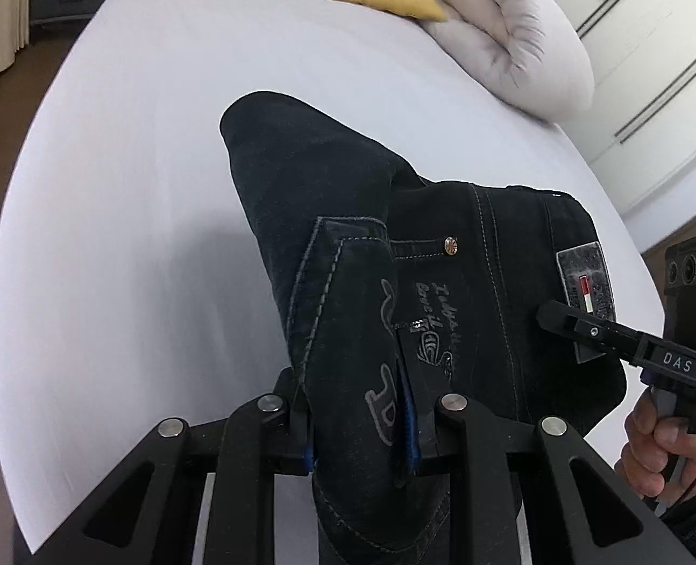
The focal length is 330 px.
Taking depth into account, point (453, 51) and the rolled white duvet located at (510, 26) are 22 cm apart.
For the rolled white duvet located at (510, 26) versus the white bed located at (128, 176), closer to the camera is the white bed.
The camera is separated from point (453, 51) by 85 cm.
The range from the camera to point (509, 131) is 73 cm.
The camera sees point (362, 66) at a depth of 50 cm.
Comparing how far point (531, 158) and point (235, 6) are from the camera, the farther is point (531, 158).
